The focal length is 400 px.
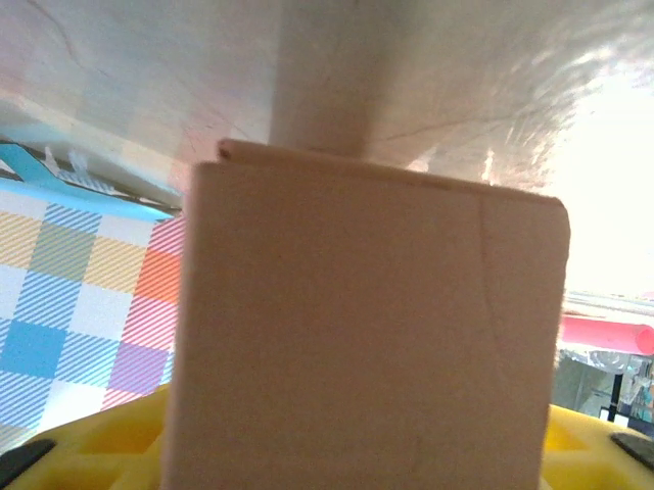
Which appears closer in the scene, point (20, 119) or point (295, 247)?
point (295, 247)

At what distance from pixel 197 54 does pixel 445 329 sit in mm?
53

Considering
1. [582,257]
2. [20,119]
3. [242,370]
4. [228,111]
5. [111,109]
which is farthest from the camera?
[20,119]

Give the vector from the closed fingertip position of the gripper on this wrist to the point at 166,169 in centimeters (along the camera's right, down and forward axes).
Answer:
(-7.8, -7.3, 10.3)

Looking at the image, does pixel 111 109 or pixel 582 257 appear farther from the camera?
pixel 582 257

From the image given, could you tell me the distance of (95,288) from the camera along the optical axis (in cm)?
70.6

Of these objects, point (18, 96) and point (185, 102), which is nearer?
point (185, 102)

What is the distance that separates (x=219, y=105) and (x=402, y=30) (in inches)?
1.96

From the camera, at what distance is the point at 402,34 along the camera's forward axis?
43 millimetres

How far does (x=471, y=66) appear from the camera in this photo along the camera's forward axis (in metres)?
0.05

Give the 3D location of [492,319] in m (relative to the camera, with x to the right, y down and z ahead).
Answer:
(0.021, 0.009, 0.049)

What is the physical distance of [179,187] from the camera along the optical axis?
10.27 inches

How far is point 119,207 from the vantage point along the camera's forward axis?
1.344 feet

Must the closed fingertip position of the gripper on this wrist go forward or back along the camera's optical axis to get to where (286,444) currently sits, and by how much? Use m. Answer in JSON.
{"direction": "back", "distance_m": 0.046}

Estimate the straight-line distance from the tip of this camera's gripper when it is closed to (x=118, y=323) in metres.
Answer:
0.73

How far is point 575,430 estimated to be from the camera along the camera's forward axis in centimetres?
6.5

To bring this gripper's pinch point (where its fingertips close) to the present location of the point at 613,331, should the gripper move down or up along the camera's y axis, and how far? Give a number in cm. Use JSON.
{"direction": "down", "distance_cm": 3.0}

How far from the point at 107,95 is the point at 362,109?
6.7 cm

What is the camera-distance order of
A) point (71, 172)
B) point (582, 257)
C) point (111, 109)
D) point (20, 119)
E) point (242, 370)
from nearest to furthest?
point (242, 370)
point (111, 109)
point (582, 257)
point (20, 119)
point (71, 172)

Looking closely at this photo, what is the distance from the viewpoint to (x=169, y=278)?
29.01 inches

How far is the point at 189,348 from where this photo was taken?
0.149 feet

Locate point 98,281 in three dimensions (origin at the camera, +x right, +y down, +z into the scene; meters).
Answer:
(-0.397, 0.062, 0.707)

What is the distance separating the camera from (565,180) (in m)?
0.07

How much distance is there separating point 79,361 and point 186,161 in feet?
2.31

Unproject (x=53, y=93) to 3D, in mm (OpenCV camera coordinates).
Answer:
(-73, -41, 107)

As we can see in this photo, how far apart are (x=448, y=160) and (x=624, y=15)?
4.5 cm

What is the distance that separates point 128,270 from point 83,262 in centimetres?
7.5
